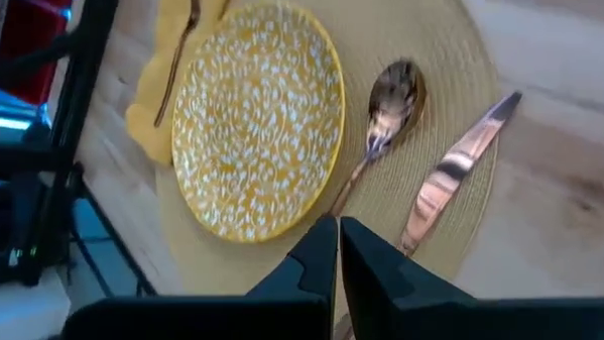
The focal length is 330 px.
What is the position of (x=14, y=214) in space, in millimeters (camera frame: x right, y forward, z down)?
(-574, 660, 89)

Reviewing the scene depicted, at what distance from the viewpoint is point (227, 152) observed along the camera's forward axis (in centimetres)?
32.3

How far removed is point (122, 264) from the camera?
1.516ft

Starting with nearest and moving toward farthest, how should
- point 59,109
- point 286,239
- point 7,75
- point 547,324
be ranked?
1. point 547,324
2. point 286,239
3. point 7,75
4. point 59,109

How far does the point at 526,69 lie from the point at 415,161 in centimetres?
8.3

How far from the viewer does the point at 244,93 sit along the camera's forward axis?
1.026ft

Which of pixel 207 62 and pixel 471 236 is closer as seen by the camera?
pixel 471 236

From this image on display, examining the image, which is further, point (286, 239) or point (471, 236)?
point (286, 239)

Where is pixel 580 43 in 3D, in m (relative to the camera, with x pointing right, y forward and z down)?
(0.150, 0.174, -0.068)

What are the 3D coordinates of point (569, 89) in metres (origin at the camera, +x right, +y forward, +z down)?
(0.146, 0.175, -0.044)

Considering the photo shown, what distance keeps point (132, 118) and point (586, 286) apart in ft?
1.505

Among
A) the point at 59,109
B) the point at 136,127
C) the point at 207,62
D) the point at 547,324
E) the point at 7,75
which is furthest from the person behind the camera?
the point at 59,109

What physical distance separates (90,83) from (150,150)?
0.266 m

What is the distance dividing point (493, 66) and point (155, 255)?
0.409 meters

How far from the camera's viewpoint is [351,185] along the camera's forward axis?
252mm

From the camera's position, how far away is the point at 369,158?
244 mm

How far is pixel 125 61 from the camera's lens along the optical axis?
1.631 ft

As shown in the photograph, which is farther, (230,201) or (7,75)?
(7,75)

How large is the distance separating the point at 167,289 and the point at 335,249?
1.246ft

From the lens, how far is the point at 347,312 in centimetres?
25.1

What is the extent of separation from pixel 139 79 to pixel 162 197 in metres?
0.154

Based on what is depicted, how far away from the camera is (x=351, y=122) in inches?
10.05

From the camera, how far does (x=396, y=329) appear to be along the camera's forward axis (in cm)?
5.6
